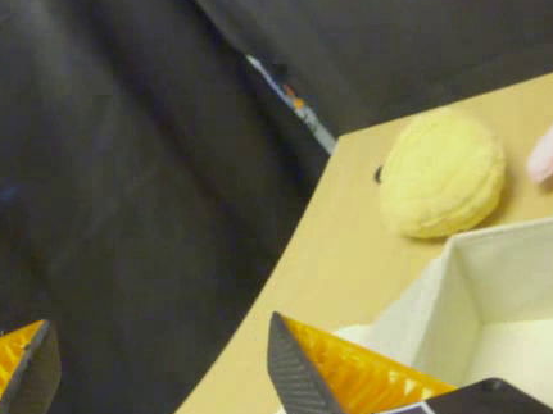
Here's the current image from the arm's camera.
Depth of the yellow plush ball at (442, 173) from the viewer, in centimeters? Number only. 42.8
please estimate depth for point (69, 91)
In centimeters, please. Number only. 60.0
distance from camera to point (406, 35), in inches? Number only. 28.1
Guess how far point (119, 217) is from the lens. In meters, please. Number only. 0.637
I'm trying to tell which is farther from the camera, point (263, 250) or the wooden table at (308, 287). point (263, 250)
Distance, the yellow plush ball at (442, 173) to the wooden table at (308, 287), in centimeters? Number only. 28.6
